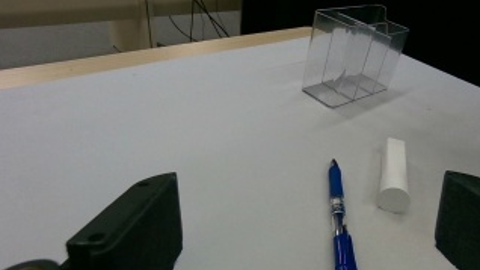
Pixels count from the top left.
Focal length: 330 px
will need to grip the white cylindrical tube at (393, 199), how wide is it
The white cylindrical tube at (393, 199) measures 0.022 meters across.
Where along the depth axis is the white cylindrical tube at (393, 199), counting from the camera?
The z-distance from the camera to the white cylindrical tube at (393, 199) is 0.272 meters.
